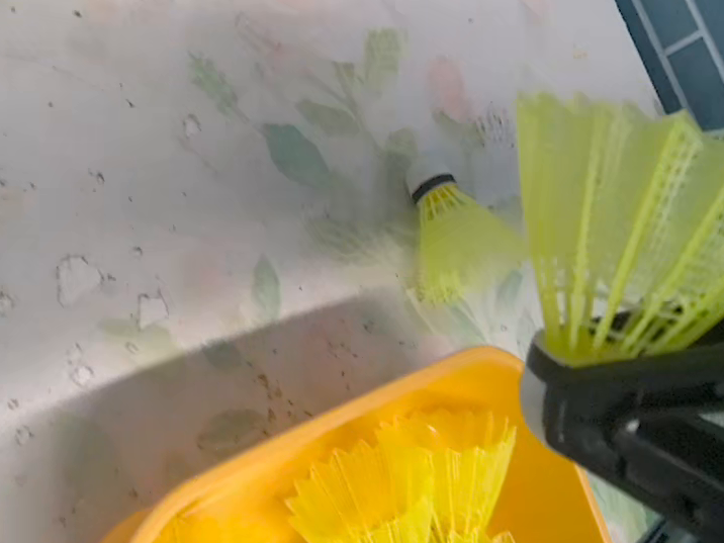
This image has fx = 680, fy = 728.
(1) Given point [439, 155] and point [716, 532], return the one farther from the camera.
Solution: point [439, 155]
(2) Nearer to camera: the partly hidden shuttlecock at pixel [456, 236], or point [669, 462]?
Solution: point [669, 462]
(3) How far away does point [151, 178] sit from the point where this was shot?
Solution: 30.4 centimetres
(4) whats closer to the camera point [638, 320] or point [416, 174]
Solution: point [638, 320]
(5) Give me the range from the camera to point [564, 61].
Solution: 60.3 centimetres
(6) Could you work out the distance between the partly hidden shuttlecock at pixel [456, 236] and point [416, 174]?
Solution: 5.2 centimetres
